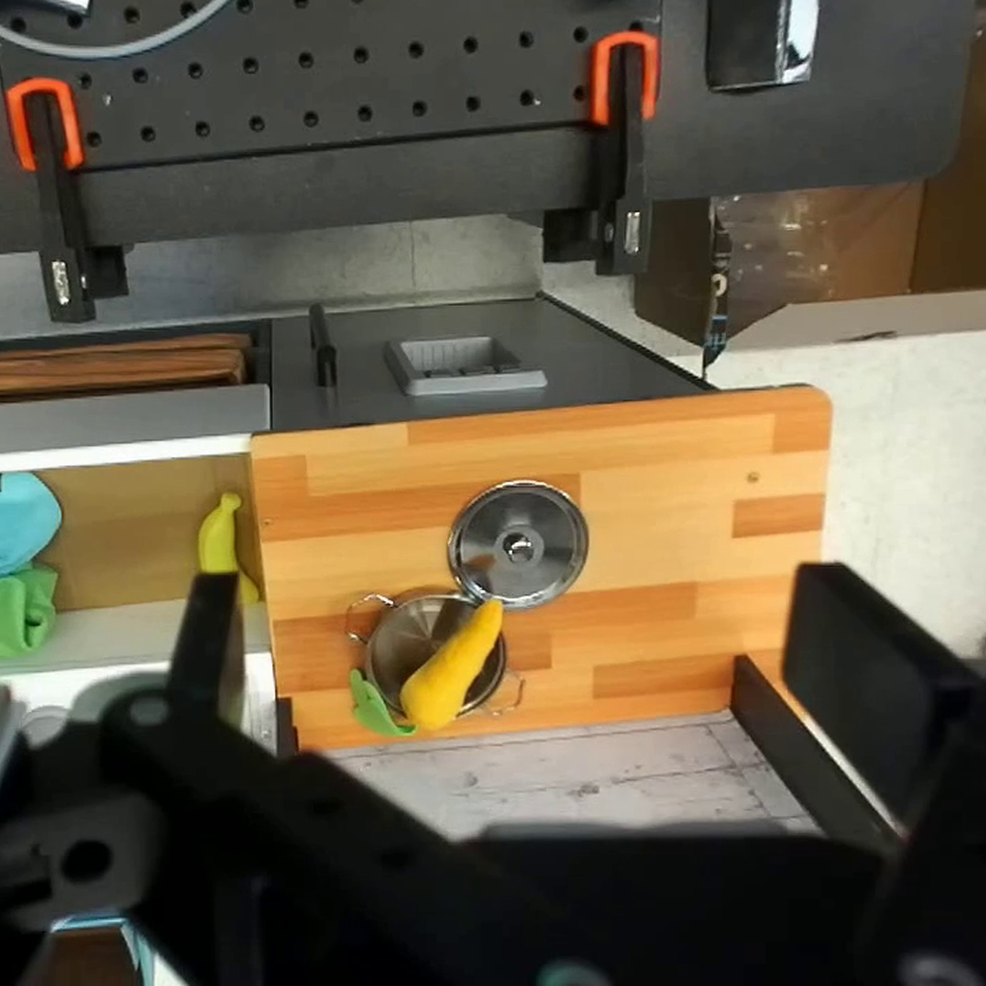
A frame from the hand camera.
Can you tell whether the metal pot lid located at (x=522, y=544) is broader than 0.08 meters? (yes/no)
Yes.
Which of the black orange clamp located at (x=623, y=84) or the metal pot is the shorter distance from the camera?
The black orange clamp located at (x=623, y=84) and the metal pot differ in depth, and the closer of them is the black orange clamp.
